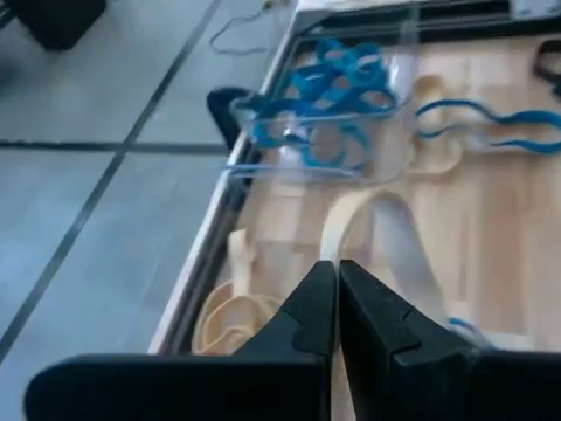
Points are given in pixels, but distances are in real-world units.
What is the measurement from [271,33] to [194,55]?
500 millimetres

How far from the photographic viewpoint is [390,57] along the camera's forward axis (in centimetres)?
48.5

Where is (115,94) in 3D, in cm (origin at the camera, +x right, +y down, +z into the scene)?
(-101.3, -71.5, 238.6)

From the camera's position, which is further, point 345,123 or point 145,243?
point 145,243

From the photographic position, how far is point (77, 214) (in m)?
1.849

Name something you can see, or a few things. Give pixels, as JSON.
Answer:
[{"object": "tan band", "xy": [376, 239]}]

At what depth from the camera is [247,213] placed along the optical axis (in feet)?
1.376

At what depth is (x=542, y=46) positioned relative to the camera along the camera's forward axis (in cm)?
41.1

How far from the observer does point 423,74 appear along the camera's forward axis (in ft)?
1.495

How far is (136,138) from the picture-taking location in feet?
6.767

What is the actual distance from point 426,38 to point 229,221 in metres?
0.351

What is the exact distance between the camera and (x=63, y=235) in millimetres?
1795

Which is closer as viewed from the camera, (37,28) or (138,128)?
(138,128)

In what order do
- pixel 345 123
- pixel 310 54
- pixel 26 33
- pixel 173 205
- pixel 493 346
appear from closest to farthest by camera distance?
pixel 493 346 < pixel 345 123 < pixel 310 54 < pixel 173 205 < pixel 26 33

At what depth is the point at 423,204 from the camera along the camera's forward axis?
0.361 m

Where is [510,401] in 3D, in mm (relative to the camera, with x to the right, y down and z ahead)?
(22, 18, 35)

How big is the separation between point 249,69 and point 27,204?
1.363m

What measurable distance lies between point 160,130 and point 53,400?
214.0cm
